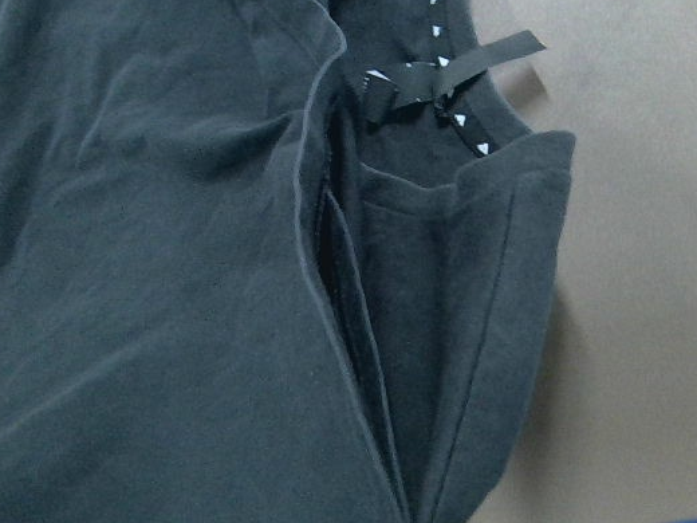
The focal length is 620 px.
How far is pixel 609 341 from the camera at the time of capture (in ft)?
0.841

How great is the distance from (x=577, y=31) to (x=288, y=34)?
0.447 feet

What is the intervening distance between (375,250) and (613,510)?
141 mm

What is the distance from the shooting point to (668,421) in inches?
9.63

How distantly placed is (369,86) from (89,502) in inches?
8.54

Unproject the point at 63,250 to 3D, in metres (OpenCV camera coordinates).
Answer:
(-0.144, -0.006, 0.318)

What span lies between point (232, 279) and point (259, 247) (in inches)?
0.79

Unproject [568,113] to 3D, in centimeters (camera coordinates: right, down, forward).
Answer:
(10.0, -6.7, 27.6)

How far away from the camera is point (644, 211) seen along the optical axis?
0.848 ft

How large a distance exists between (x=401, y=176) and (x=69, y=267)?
0.175 meters

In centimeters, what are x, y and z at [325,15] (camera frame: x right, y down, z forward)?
(-1.1, -11.6, 28.8)

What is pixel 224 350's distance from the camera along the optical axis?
283mm

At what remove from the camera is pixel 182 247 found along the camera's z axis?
0.983 ft

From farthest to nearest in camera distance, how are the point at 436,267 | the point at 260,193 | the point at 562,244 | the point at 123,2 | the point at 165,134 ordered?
the point at 123,2
the point at 165,134
the point at 260,193
the point at 562,244
the point at 436,267

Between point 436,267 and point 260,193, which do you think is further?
point 260,193

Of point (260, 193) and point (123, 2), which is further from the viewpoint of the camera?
point (123, 2)

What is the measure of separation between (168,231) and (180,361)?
0.209ft

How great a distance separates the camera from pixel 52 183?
1.081 feet

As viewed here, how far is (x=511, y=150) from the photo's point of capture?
0.221 metres

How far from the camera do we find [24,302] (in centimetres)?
31.6

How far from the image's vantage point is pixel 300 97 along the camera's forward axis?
28.9 cm

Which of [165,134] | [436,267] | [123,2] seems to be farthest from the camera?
[123,2]

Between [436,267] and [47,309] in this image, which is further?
[47,309]
